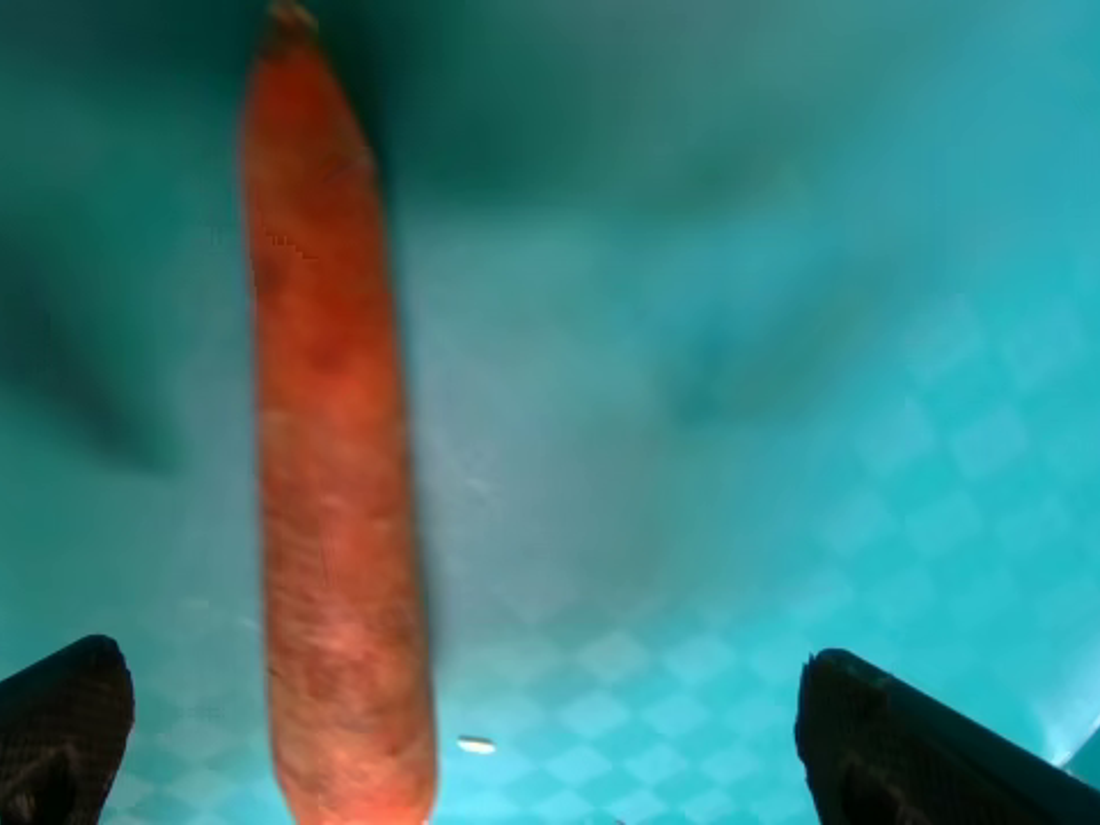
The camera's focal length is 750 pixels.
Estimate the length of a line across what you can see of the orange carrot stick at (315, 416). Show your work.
True span: about 1.8 cm
Endpoints: (258, 421), (404, 410)
Span in pixels = sqrt((404 - 258)^2 + (421 - 410)^2) = 146 px
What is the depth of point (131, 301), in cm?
9.9
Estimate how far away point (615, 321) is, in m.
0.107
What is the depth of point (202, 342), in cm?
10.3
